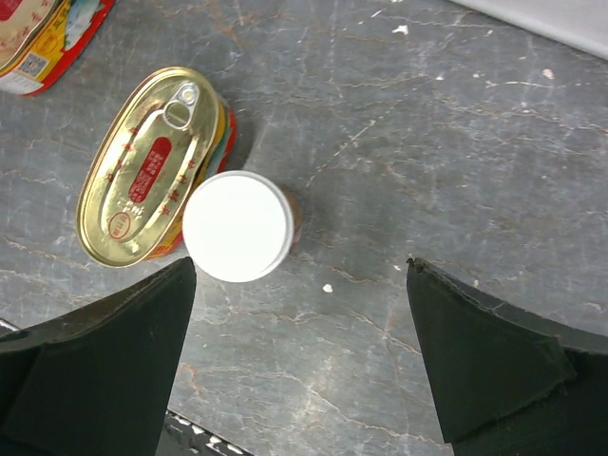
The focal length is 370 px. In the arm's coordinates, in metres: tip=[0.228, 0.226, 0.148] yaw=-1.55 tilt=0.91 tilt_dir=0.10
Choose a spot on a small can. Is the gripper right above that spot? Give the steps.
Small can: at (45, 33)
Where the gripper would land: (319, 253)
Offset right in the image: about -0.195 m
Offset up in the image: about 0.159 m
Image right, in the arm's axes = (cos(yaw), sin(yaw)) = (cos(-1.55), sin(-1.55)) = (0.021, -1.000)
Image up, in the arm's axes = (-sin(yaw), cos(yaw)) = (1.000, 0.021)
Move = offset right * image right + offset up * image up = -0.195 * (0.021, -1.000) + 0.159 * (1.000, 0.021) = (0.155, 0.198) m
Target = tip + move = (0.228, 0.226) + (0.155, 0.198) = (0.383, 0.424) m
Distance to move = sqrt(0.155^2 + 0.198^2) = 0.251 m
Lined up (within 0.02 m)? 0.251 >= 0.02, so no
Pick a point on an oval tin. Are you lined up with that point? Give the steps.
Oval tin: at (161, 137)
Where the gripper would land: (319, 253)
Offset right in the image: about -0.106 m
Offset up in the image: about 0.081 m
Image right, in the arm's axes = (cos(yaw), sin(yaw)) = (cos(-1.55), sin(-1.55)) = (0.021, -1.000)
Image up, in the arm's axes = (-sin(yaw), cos(yaw)) = (1.000, 0.021)
Move = offset right * image right + offset up * image up = -0.106 * (0.021, -1.000) + 0.081 * (1.000, 0.021) = (0.079, 0.108) m
Target = tip + move = (0.228, 0.226) + (0.079, 0.108) = (0.307, 0.334) m
Distance to move = sqrt(0.079^2 + 0.108^2) = 0.134 m
Lined up (within 0.02 m)? 0.134 >= 0.02, so no
